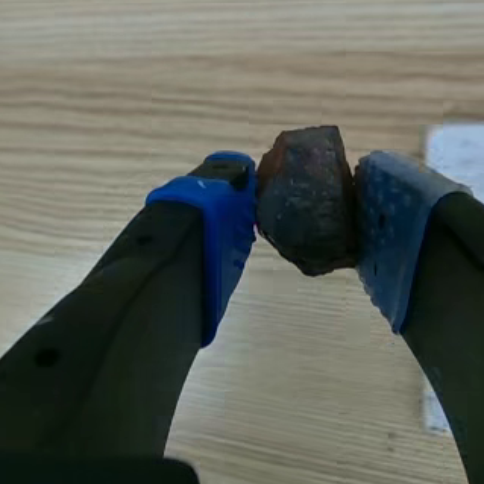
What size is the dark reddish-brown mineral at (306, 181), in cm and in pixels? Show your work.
Physical span ≈ 3.3 cm
Edges: (306, 129), (306, 273)
Span in pixels = 273 − 129 = 144 px
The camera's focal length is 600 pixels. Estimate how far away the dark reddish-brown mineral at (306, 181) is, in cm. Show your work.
Distance = focal length × physical span ÷ span in pixels = 600 × 3.3 ÷ 144 = 13.8 cm
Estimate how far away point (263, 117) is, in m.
0.211
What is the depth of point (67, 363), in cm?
7.5
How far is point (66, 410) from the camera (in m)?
0.069
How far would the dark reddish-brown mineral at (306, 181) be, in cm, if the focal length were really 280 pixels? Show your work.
Distance = focal length × physical span ÷ span in pixels = 280 × 3.3 ÷ 144 = 6.4 cm
